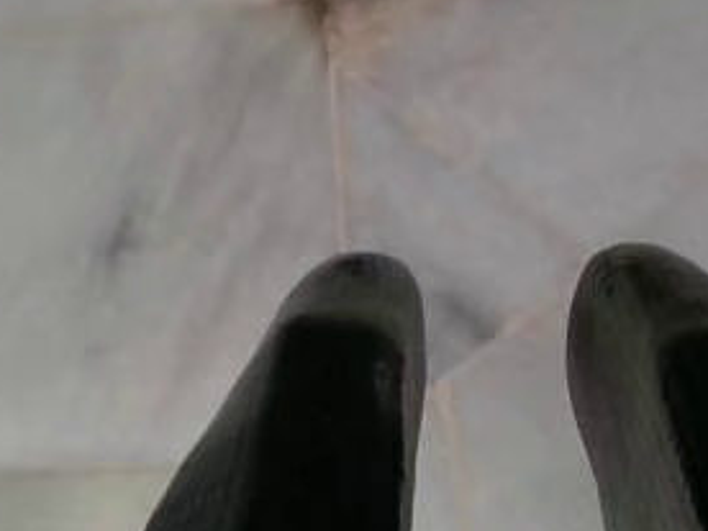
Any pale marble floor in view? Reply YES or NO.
YES
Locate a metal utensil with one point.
Not in view
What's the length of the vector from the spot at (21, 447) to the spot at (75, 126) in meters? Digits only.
0.235
